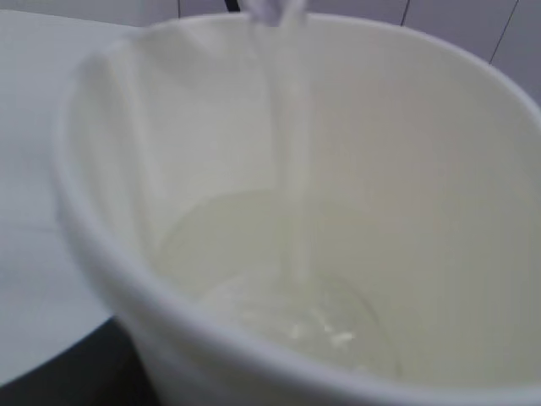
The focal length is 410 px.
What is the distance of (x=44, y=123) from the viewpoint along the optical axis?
1.362ft

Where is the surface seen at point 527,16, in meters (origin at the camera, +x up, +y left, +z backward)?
(0.265, -0.395, -0.643)

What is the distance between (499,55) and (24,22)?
0.736m

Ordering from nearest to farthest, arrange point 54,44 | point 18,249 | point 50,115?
point 18,249 < point 50,115 < point 54,44

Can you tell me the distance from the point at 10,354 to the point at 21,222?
0.109 m

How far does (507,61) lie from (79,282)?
27.97 inches

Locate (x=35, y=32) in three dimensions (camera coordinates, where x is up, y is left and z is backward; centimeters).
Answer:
(21.8, 32.7, -58.3)

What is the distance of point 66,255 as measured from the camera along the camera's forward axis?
292mm

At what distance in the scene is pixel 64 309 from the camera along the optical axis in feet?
0.855

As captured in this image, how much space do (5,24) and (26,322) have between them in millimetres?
516

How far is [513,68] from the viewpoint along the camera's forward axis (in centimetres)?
68.9

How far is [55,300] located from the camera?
0.870 feet

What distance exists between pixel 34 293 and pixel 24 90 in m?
0.284

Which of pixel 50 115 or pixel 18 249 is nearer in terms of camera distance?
pixel 18 249

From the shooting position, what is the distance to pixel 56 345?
9.57 inches

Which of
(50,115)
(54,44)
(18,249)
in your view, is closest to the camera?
(18,249)

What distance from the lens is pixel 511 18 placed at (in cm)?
65.4

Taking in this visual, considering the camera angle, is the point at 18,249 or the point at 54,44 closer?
the point at 18,249

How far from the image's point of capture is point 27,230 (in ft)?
1.006

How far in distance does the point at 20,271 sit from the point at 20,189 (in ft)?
0.292

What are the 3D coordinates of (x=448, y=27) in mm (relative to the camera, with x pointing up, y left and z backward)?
(263, -289, -683)

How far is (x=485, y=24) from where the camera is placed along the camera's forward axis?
0.669 metres
